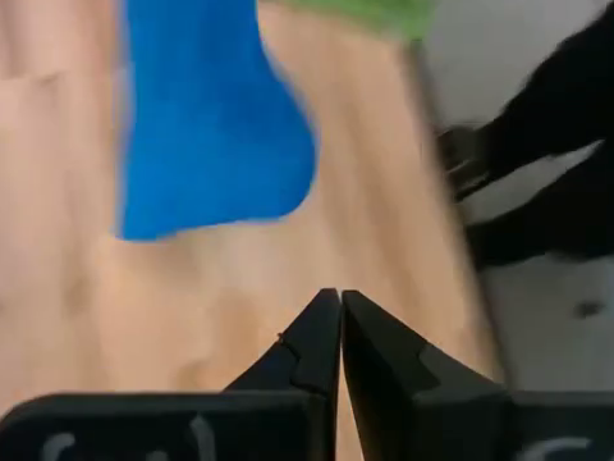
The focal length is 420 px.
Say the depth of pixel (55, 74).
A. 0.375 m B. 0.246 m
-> A
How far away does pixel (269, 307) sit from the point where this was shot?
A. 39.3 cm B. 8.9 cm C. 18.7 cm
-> A
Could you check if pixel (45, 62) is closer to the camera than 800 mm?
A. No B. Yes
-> B
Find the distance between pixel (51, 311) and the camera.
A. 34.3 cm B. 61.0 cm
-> A
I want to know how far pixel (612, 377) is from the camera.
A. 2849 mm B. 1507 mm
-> B
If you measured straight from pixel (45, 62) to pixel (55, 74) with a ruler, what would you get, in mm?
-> 15 mm
